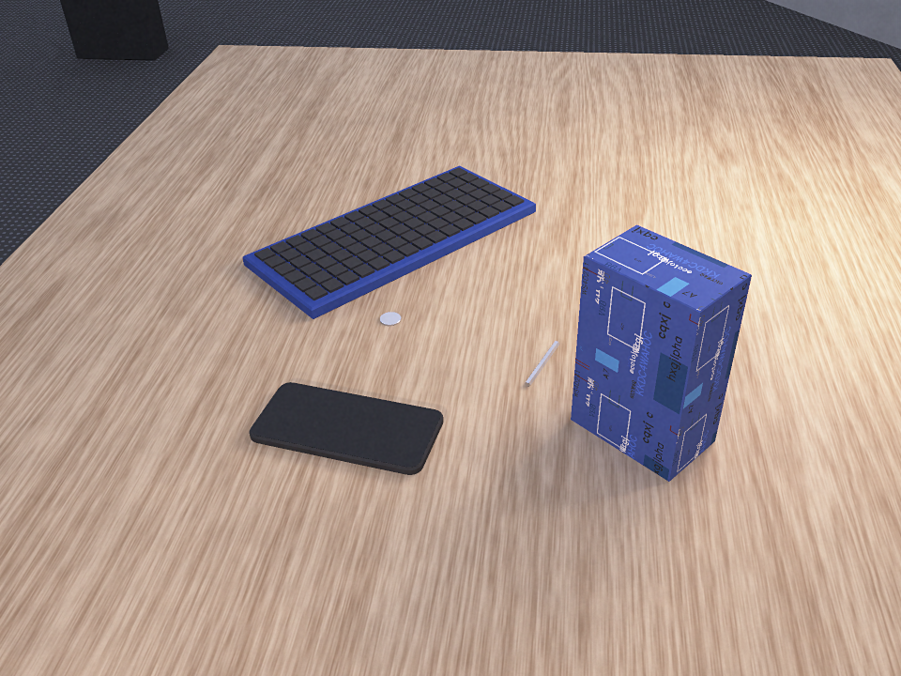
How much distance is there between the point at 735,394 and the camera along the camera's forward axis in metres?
0.732

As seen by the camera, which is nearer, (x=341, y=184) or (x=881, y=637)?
(x=881, y=637)

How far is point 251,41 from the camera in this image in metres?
3.445

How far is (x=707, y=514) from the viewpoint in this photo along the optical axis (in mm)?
630

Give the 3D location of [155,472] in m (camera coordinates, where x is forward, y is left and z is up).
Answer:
(0.679, 0.231, -0.105)

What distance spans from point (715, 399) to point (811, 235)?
14.73 inches

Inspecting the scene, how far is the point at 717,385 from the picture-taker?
63.8 centimetres

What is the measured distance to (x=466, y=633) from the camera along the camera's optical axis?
1.833 ft

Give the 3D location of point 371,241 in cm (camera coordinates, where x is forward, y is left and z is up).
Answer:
(91.2, 8.3, 10.1)

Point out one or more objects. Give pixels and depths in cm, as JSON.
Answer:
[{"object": "box", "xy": [655, 347], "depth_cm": 60.3}, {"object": "phone", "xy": [348, 427], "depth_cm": 70.1}]

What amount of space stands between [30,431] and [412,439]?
320 millimetres

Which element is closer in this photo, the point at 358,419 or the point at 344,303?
the point at 358,419

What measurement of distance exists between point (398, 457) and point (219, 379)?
19.7 cm

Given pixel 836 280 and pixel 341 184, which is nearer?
pixel 836 280

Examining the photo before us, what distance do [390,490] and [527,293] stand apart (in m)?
0.284

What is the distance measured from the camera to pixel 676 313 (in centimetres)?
57.5

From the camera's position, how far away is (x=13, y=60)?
334.7 cm

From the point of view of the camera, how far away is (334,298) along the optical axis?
2.750ft
